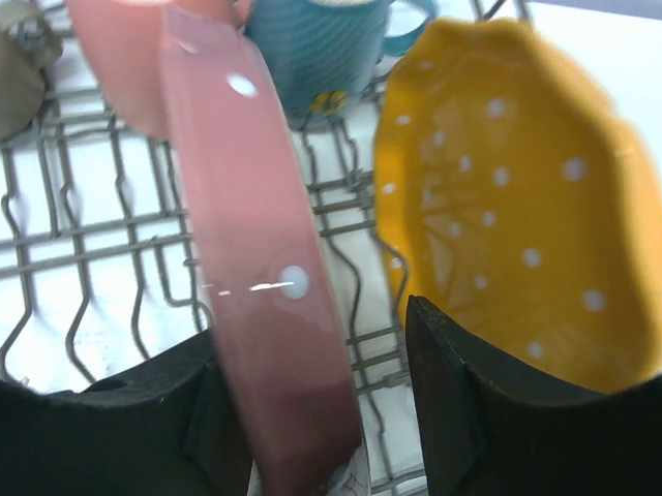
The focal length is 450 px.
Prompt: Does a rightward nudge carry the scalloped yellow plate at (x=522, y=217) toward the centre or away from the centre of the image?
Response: Away from the centre.

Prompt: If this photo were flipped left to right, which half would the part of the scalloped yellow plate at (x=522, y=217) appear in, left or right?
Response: Left.

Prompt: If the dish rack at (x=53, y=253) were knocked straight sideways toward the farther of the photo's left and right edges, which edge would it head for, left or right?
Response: Right.

